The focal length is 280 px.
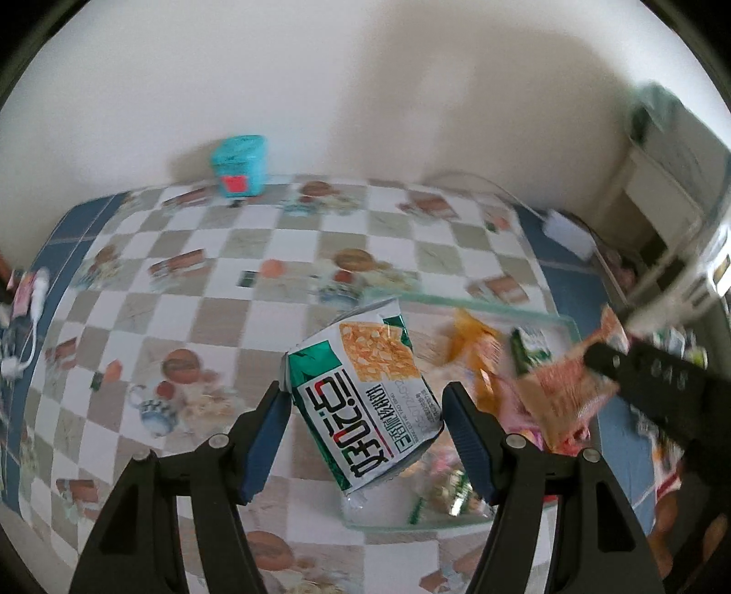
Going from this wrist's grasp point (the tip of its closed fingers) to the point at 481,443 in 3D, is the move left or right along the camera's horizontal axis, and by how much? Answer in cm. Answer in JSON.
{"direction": "right", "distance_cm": 3.4}

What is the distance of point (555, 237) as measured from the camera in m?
0.453

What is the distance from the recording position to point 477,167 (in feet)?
1.446

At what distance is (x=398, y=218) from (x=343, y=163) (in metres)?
0.150

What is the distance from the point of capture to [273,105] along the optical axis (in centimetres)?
34.3

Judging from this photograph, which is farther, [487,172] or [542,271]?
[487,172]

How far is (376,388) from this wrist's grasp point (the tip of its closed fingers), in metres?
0.032

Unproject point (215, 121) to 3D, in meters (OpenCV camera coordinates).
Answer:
(-0.256, -0.331, 0.348)

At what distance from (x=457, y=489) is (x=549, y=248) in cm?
45.7

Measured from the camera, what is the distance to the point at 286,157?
0.427 meters

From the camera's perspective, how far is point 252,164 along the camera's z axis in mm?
359

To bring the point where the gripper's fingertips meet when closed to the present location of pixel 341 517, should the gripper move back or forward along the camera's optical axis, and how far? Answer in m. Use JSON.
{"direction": "forward", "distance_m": 0.065}

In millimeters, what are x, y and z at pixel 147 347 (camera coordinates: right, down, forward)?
(-252, 39, 253)

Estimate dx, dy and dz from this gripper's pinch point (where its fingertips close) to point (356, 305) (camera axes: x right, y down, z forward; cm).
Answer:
(-0.9, -4.4, 18.6)

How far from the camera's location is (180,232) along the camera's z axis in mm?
354

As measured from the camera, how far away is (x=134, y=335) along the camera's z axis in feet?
0.843

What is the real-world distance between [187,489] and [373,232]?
376mm

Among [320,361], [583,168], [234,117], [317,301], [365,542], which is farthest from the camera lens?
[583,168]

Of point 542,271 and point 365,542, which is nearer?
point 365,542

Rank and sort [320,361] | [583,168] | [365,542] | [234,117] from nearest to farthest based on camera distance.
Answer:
[320,361]
[365,542]
[234,117]
[583,168]

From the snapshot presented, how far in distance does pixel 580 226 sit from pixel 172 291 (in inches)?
30.74

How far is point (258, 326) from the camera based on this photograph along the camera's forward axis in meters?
0.288

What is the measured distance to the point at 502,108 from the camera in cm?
33.9

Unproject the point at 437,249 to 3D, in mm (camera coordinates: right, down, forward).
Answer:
(103, -92, 384)

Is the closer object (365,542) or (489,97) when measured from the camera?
(365,542)

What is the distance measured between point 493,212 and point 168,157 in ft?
2.073

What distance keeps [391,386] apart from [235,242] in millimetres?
337
